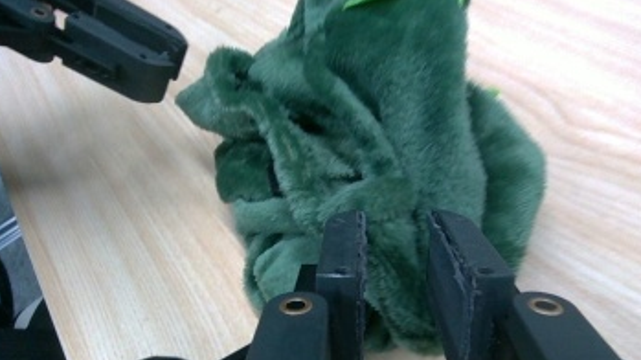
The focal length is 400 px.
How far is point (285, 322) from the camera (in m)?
0.064
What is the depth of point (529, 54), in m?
0.234
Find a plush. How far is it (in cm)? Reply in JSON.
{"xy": [349, 114], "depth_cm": 13.3}
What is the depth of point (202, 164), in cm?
23.3
